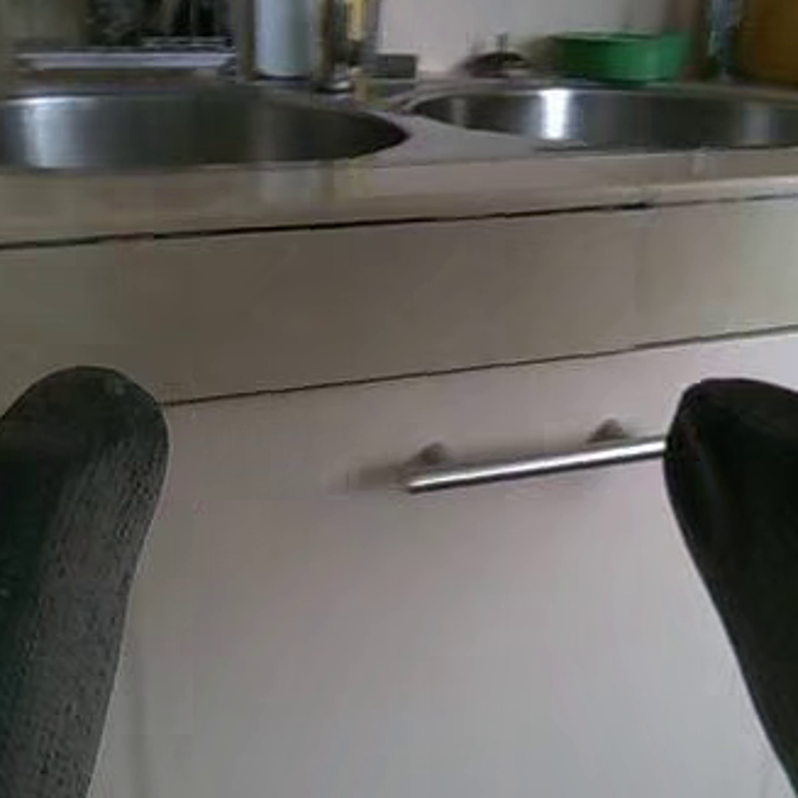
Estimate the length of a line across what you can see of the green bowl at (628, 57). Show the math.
Physical span: about 12.2 cm
Opposite edges: (557, 57), (684, 57)
Apparent span = 684 - 557 = 127 px
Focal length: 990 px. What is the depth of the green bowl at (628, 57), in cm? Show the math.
Distance from the camera = focal length * physical span / apparent span = 990 * 12.2 / 127 = 95.1 cm
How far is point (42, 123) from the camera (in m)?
0.799
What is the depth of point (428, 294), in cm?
42.7
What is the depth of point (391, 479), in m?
0.456
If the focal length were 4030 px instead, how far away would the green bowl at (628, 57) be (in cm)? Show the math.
Distance from the camera = focal length * physical span / apparent span = 4030 * 12.2 / 127 = 387.1 cm
